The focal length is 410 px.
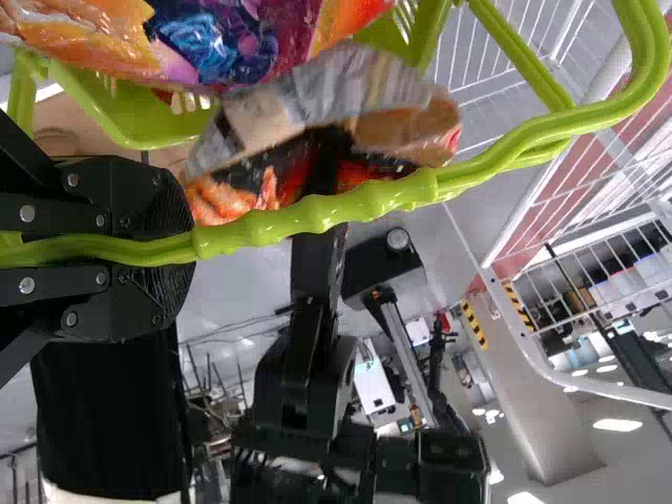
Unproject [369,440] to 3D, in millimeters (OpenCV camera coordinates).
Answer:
(24, 134, 286)

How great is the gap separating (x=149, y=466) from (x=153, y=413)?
0.144 meters

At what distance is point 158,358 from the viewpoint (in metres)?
1.159

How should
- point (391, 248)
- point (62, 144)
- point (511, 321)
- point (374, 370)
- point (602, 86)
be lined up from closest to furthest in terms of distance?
point (602, 86) → point (511, 321) → point (62, 144) → point (391, 248) → point (374, 370)

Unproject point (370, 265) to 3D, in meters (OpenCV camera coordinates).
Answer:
(0.224, 0.110, 2.658)

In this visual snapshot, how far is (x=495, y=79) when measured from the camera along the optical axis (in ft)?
2.082

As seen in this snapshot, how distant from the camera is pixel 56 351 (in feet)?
3.853

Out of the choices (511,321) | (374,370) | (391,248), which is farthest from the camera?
(374,370)

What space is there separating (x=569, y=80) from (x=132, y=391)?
1253 mm

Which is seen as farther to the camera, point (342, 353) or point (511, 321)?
point (511, 321)

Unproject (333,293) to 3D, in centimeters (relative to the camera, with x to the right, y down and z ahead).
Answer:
(-0.1, 3.0, 26.9)

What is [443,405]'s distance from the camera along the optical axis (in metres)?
2.401

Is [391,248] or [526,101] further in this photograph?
[391,248]

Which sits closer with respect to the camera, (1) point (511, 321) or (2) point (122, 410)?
(1) point (511, 321)

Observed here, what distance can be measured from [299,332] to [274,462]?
123 mm

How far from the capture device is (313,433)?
254 millimetres

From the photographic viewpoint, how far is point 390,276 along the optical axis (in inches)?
102.29

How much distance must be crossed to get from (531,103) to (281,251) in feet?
6.637

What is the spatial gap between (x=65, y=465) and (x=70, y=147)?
0.895 m

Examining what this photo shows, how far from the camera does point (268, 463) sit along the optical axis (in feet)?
1.009

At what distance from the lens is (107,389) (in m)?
1.157

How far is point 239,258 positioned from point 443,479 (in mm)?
2282

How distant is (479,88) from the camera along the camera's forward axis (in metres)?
0.636
